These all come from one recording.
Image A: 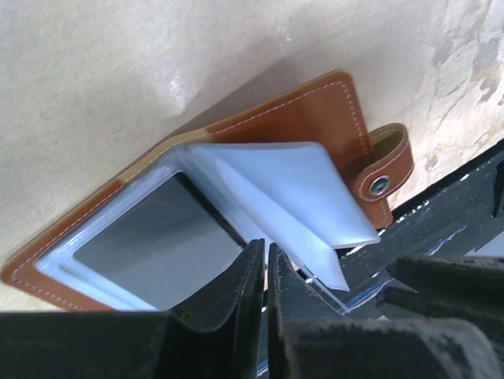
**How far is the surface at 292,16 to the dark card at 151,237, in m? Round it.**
0.11m

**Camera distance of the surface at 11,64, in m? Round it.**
0.11m

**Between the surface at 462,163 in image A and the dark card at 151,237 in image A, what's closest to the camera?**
the dark card at 151,237 in image A

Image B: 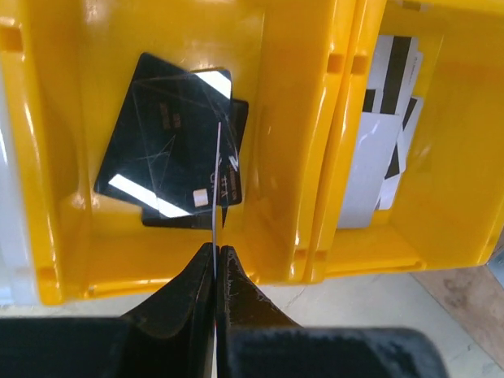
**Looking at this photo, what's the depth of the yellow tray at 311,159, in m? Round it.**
0.15m

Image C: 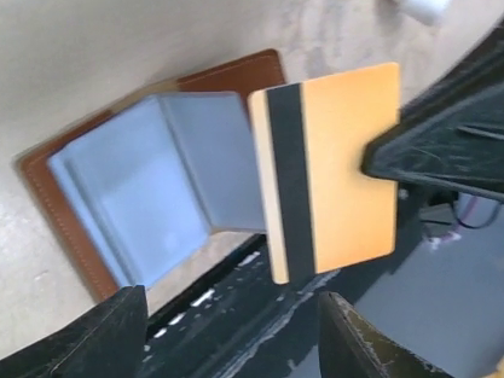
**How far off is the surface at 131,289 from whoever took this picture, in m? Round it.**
0.14m

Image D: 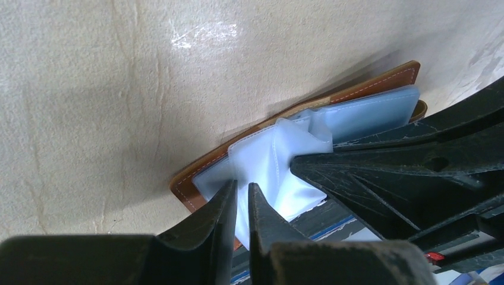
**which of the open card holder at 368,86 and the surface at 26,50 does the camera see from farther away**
the open card holder at 368,86

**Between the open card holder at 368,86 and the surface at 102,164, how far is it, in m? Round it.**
0.15m

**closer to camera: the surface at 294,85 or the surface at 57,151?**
the surface at 57,151

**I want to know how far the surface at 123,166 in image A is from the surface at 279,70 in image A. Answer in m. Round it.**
0.08m

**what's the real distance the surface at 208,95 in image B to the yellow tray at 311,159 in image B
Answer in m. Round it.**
0.08m

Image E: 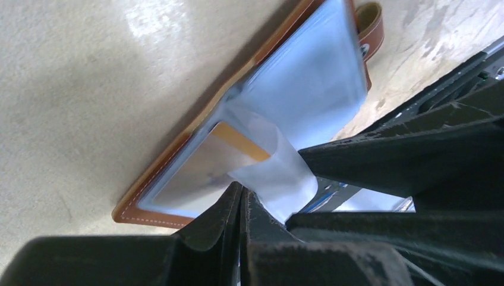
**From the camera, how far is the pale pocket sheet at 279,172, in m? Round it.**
0.15m

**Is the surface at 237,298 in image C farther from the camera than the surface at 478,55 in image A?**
yes

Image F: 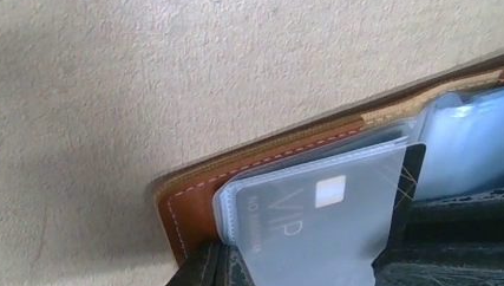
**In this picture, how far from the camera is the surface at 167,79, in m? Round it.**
0.11m

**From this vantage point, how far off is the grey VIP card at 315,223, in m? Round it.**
0.15m

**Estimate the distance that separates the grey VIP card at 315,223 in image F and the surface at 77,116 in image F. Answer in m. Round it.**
0.08m

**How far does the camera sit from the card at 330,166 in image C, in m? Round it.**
0.19m

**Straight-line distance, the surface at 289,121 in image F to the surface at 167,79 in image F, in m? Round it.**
0.04m

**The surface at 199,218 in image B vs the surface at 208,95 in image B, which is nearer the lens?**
the surface at 208,95 in image B

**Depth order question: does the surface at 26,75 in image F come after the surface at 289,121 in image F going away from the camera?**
no

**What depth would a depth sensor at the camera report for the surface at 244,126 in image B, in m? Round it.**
0.21m

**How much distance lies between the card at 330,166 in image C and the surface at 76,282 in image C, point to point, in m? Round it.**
0.16m

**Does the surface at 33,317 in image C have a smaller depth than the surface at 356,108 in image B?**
no

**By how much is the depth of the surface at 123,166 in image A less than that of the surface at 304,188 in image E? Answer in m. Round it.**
0.02m

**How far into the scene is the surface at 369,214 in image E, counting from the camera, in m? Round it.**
0.10m

